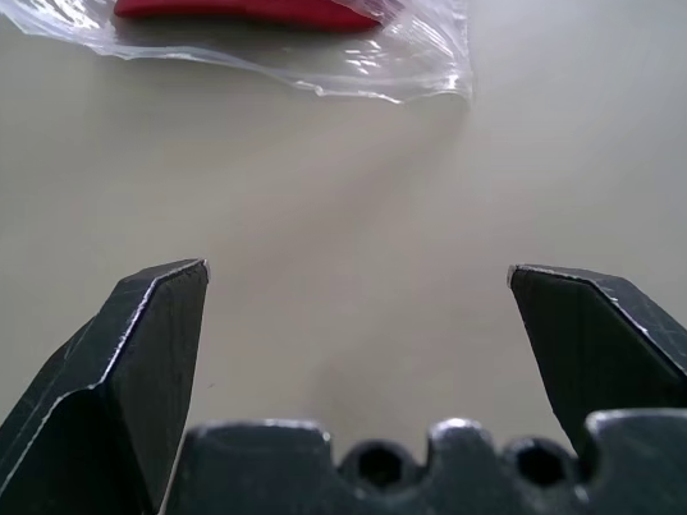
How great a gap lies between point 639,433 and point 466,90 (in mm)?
194

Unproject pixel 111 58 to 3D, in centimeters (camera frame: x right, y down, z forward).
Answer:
(-10.9, -9.4, 23.1)

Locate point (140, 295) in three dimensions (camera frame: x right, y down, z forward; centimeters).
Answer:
(-2.9, 0.5, 7.1)

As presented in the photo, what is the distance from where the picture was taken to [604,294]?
0.242ft

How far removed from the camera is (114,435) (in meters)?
0.059

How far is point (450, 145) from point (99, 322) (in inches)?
6.68

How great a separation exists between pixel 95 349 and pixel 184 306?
0.075 ft

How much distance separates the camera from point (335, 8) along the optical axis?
234mm

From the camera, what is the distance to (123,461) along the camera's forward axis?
0.061 metres

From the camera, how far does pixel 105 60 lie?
0.231 m

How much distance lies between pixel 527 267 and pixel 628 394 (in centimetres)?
3.3

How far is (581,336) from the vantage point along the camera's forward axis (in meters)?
0.079

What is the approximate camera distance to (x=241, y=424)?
0.054 metres

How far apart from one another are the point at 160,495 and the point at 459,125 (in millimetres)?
185

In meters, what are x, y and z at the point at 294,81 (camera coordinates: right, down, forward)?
(-0.022, -0.078, 0.223)

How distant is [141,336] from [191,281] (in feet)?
0.078

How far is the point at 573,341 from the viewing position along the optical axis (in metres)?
0.081

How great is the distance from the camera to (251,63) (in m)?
0.228
